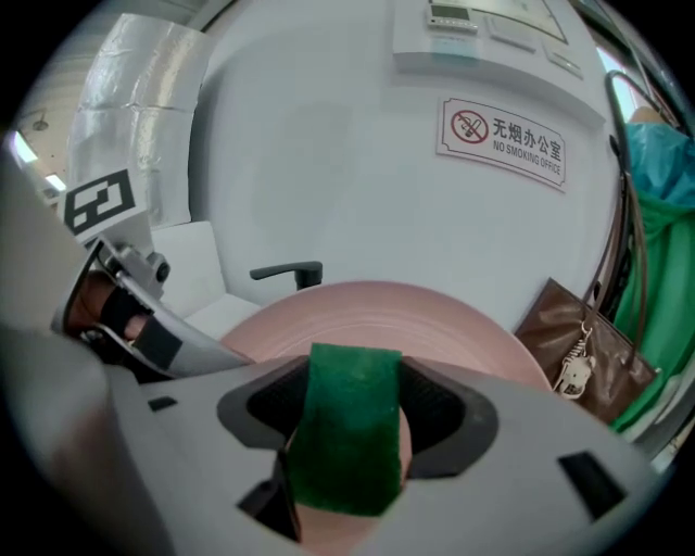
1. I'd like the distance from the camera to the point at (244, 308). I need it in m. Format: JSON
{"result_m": 0.41}
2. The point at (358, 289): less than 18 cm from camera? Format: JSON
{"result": true}
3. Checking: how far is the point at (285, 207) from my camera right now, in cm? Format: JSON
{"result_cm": 33}
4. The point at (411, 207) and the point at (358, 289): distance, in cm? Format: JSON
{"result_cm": 20}
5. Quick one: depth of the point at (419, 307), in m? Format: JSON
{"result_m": 0.12}
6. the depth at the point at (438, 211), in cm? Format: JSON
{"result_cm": 24}
